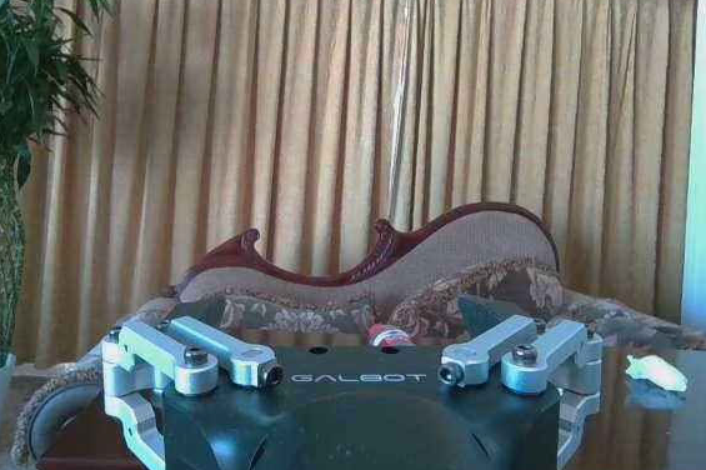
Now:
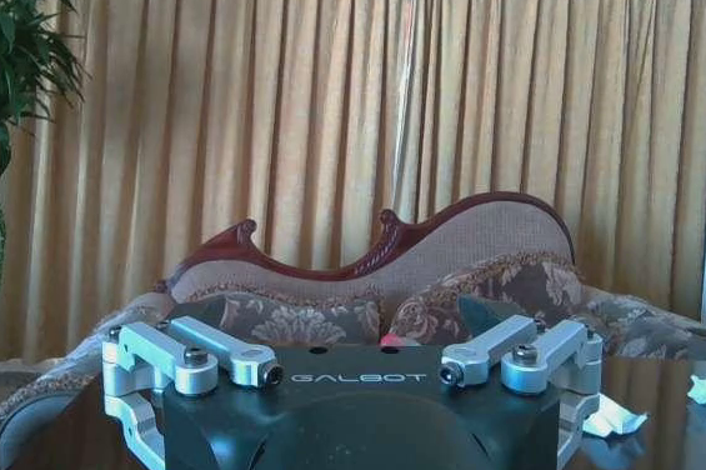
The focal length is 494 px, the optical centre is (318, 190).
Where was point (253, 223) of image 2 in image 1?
[256, 232]
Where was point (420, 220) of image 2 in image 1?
[414, 229]
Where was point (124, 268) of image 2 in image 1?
[133, 275]
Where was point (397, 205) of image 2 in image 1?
[393, 215]
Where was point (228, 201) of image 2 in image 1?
[232, 212]
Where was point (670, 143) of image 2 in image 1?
[652, 155]
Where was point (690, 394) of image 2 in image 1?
[627, 371]
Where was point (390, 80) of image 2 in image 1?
[385, 97]
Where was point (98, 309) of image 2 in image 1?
[107, 315]
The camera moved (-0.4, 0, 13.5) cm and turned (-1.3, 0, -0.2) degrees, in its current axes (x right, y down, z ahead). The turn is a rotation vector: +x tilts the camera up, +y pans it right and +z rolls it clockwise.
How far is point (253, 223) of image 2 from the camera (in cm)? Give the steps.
Same point in image 1: (256, 232)
Lens distortion: small
Corrected for the turn = (256, 232) rotated by (1.3, 0, 0.2) degrees = (256, 221)
Shift in x = 256 - 253 = 3 px, too small to triangulate
Estimated depth ≈ 197.4 cm
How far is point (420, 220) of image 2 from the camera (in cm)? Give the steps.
Same point in image 1: (414, 229)
Lens distortion: small
Corrected for the turn = (414, 229) rotated by (1.3, 0, 0.2) degrees = (414, 218)
Shift in x = 414 - 420 = -6 px, too small to triangulate
Estimated depth ≈ 256.1 cm
